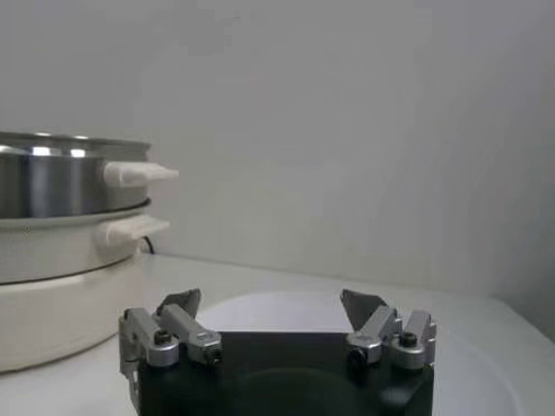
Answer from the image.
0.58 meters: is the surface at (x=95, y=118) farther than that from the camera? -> yes
